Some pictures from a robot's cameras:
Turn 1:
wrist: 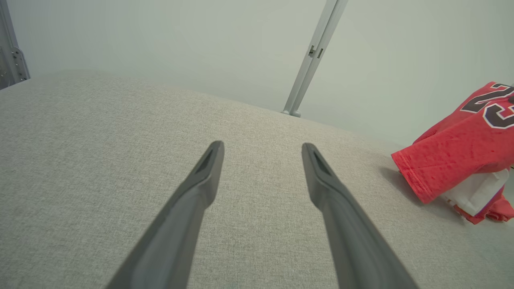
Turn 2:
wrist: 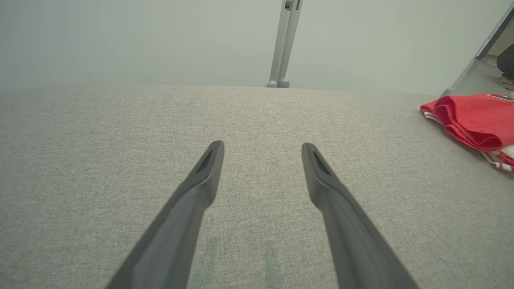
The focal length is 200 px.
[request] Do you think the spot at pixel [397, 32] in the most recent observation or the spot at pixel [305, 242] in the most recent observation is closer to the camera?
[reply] The spot at pixel [305, 242] in the most recent observation.
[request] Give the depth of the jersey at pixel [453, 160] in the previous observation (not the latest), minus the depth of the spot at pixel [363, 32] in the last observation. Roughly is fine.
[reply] -37cm.
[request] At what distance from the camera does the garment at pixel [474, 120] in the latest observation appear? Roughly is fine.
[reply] Approximately 29cm.
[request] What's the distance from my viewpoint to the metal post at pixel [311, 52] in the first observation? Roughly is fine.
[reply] Approximately 67cm.
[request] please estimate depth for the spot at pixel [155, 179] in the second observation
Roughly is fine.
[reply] Approximately 18cm.
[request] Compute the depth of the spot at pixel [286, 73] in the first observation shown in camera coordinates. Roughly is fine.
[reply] Approximately 70cm.
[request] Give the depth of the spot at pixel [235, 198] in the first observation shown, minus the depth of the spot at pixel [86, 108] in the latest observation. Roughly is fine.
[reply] -4cm.
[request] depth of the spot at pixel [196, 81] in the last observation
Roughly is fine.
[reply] Approximately 63cm.
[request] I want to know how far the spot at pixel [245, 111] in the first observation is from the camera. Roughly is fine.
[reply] Approximately 41cm.
